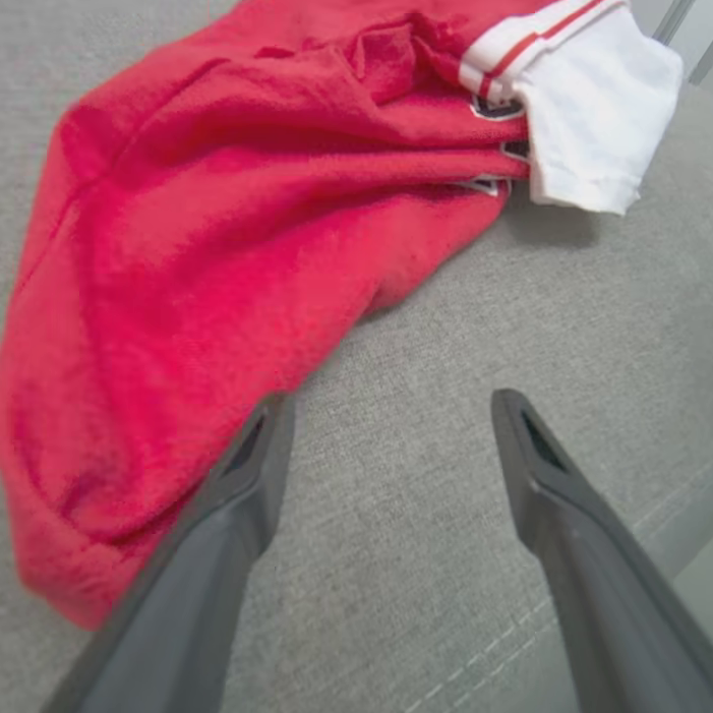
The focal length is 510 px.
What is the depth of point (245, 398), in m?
0.111
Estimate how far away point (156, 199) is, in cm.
13.1
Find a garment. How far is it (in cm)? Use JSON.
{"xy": [253, 208], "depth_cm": 13.4}
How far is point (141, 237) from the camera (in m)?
0.123
